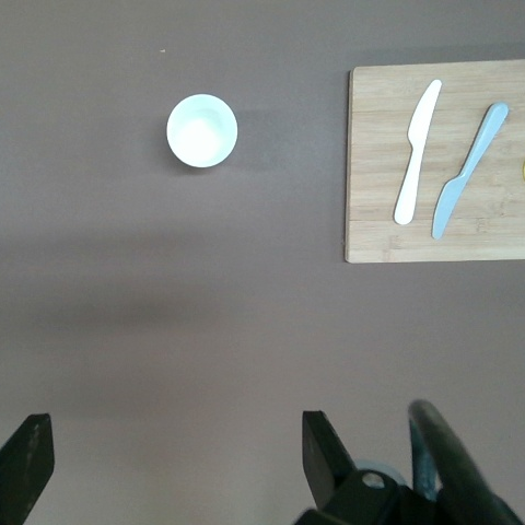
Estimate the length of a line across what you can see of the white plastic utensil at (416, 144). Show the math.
True span ≈ 17.0 cm
Edge pixels: (400, 223), (430, 83)
Span in pixels = √((430 − 400)² + (223 − 83)²) = 143 px
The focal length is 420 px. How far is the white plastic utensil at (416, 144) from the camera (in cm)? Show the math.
Distance from the camera = focal length × true span ÷ span in pixels = 420 × 17.0 ÷ 143 = 49.9 cm
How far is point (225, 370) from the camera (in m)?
0.59
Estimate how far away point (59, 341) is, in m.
0.59
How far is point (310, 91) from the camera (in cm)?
52.0
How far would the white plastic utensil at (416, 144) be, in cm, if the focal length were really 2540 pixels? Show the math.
Distance from the camera = focal length × true span ÷ span in pixels = 2540 × 17.0 ÷ 143 = 302.0 cm
